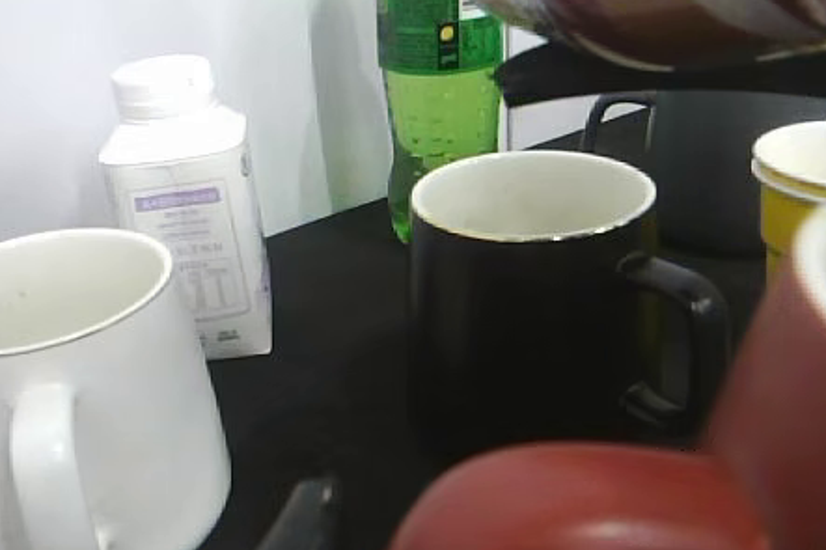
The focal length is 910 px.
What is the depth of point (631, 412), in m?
0.296
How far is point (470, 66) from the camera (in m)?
0.435
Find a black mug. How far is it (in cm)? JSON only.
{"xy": [530, 276], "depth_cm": 27.7}
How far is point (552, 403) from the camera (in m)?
0.289
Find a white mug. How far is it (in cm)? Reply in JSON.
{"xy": [62, 405], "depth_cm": 22.9}
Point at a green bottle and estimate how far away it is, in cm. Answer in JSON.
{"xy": [439, 41], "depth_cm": 42.7}
